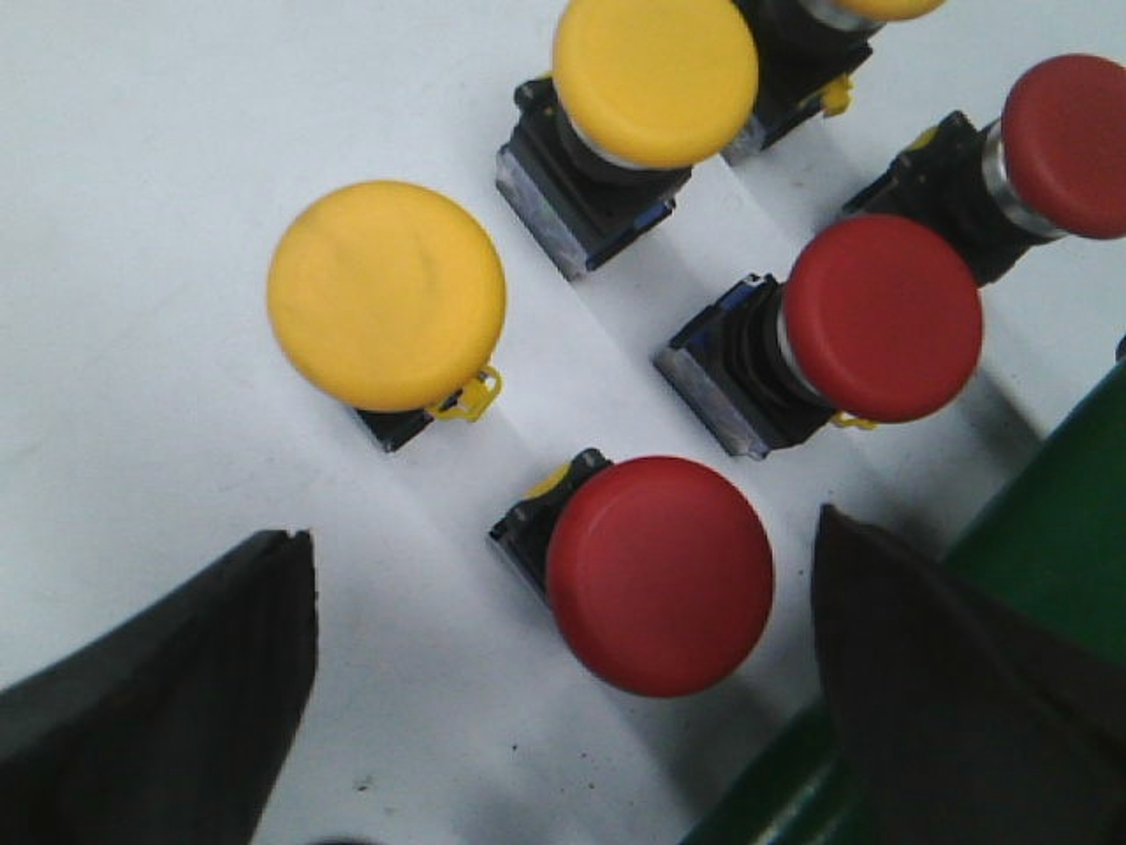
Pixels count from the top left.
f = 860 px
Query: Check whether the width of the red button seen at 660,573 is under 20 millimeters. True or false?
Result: false
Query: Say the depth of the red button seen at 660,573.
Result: Somewhere near 13.9 centimeters.
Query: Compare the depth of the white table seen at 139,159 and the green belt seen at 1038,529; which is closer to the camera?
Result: The green belt, it seems.
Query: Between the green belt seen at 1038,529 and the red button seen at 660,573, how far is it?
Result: It comes to 7.8 centimeters.
